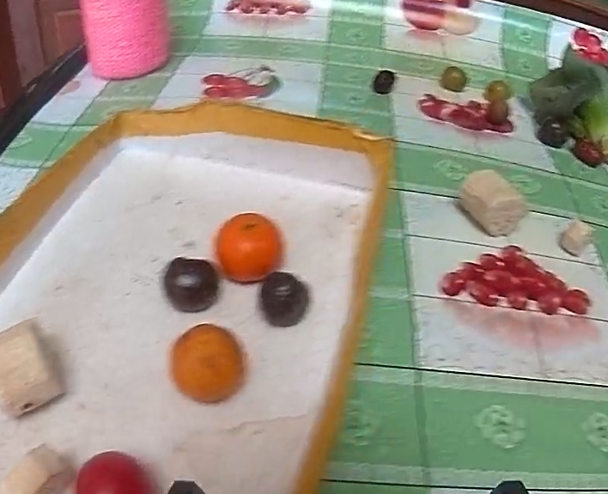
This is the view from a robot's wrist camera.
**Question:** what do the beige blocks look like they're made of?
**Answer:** They look like they're made of wood.

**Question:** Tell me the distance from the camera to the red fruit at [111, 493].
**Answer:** Roughly 158 mm.

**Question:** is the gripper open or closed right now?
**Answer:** It looks open, with two dark tips set apart at the bottom edge.

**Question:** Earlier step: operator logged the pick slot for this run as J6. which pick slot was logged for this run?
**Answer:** Slot J6

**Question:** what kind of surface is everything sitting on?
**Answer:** A table with a green and white checked cover printed with fruit.

